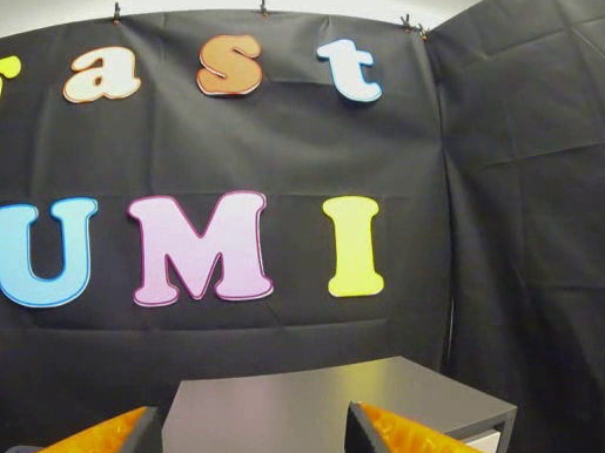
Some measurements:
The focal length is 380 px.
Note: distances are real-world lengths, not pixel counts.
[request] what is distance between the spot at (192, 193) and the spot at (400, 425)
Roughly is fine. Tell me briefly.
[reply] ~90 centimetres
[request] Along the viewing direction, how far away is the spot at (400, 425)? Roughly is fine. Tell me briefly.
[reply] 12 centimetres or so.
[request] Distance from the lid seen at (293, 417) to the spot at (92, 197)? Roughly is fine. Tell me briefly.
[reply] approx 80 centimetres
